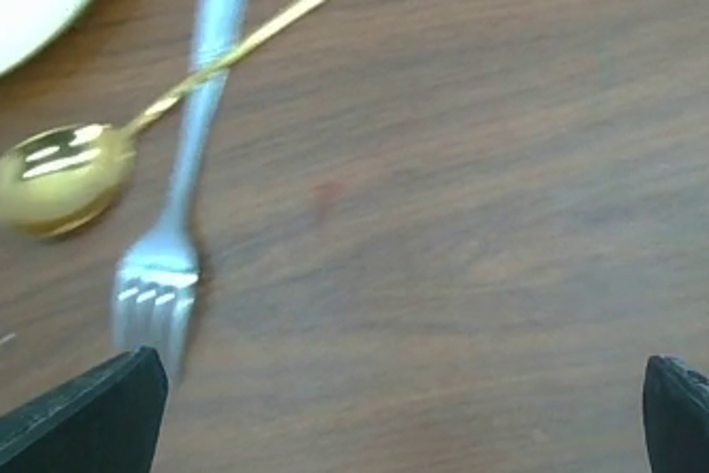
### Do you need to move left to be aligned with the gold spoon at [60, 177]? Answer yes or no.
yes

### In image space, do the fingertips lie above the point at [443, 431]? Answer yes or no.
yes

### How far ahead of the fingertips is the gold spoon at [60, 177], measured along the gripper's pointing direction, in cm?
14.1 cm

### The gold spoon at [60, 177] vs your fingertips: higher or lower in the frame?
higher

